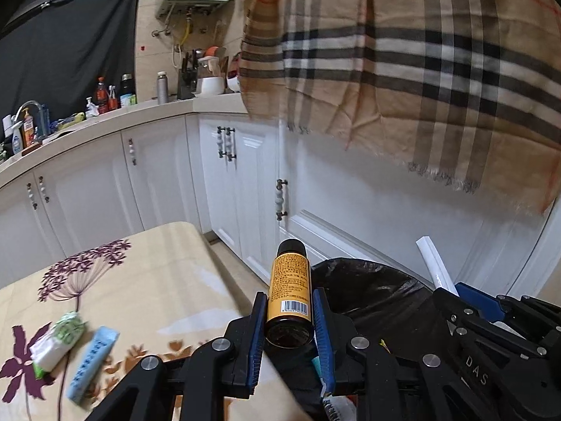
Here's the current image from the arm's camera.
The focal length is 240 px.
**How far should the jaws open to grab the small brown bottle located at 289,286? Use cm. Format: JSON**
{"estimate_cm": 2.1}

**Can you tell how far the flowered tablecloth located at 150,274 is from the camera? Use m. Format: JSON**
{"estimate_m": 0.229}

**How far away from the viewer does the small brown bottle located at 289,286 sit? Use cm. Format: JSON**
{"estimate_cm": 11.6}

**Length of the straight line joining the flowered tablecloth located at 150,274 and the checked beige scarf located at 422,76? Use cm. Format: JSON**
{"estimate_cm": 40.5}

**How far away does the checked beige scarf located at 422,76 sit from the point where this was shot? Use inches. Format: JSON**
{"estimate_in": 8.4}

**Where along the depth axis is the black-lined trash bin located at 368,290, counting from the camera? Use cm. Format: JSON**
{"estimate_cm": 37.3}

